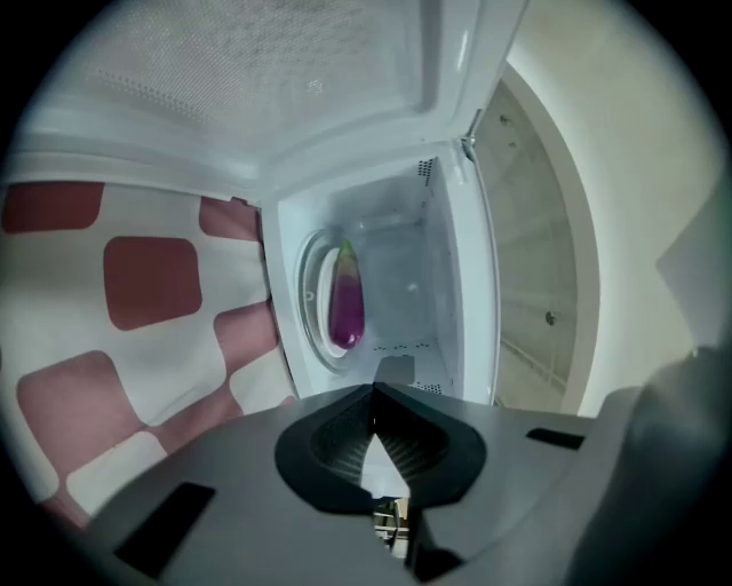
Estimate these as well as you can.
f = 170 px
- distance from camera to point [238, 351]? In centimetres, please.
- about 15.1 centimetres
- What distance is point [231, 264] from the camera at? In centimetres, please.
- about 15.5 centimetres
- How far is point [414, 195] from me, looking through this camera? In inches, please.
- about 8.9 inches
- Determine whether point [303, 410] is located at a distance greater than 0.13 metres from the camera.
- no
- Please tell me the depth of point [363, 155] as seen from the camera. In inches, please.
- about 5.1 inches
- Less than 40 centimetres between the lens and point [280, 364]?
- yes
